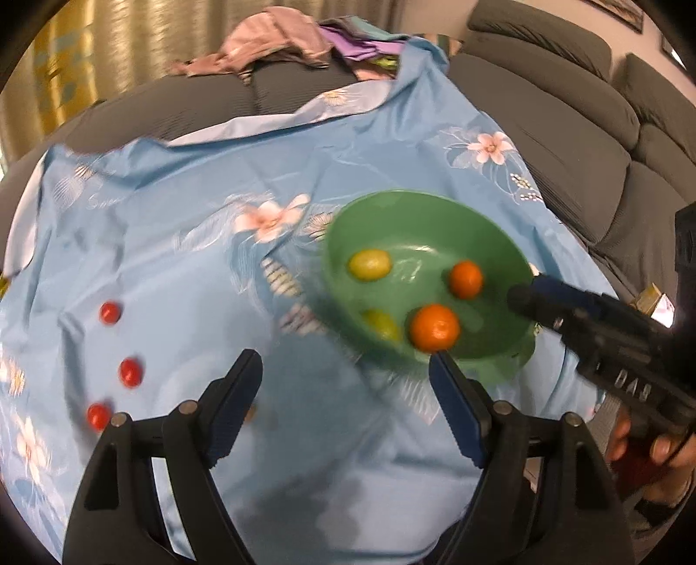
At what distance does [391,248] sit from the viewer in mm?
305

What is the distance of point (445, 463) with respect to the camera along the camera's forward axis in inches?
6.78

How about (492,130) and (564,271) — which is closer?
(564,271)

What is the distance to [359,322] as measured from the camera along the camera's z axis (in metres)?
0.17

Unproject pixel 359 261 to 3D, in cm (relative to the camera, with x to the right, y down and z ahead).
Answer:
(1.1, -2.3, 27.2)

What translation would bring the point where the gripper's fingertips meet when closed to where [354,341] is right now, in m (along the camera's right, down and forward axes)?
(0.005, 0.010, 0.073)

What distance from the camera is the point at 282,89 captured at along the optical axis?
47.1 centimetres

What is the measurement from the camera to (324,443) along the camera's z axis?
171 millimetres

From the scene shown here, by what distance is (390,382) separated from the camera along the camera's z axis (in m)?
0.22

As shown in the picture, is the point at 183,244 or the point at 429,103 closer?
the point at 183,244

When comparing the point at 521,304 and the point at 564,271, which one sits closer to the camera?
the point at 521,304

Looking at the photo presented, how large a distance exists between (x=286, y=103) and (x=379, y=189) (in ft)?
1.07

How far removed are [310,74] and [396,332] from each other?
2.003 feet

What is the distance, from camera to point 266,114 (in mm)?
489

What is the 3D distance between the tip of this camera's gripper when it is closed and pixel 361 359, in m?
0.10

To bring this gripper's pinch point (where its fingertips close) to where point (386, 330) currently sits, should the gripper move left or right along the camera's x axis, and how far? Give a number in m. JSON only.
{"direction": "right", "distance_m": 0.032}

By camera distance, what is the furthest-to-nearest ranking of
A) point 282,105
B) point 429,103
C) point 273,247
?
point 429,103 → point 282,105 → point 273,247

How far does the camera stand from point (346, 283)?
273mm

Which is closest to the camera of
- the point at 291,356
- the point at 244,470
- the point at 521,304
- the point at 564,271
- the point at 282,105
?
the point at 521,304

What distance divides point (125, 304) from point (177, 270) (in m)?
0.08

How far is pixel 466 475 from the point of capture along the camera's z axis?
0.533 ft

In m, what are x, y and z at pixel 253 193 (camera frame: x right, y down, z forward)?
(-0.141, -0.134, 0.361)

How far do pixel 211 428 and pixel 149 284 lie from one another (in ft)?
0.90

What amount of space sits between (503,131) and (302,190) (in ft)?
1.83

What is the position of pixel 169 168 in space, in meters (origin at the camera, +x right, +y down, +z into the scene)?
(-0.357, -0.230, 0.407)

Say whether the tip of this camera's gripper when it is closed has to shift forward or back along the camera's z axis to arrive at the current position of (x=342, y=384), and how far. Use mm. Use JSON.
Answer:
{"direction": "forward", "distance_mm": 62}

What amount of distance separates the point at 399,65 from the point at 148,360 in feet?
2.40
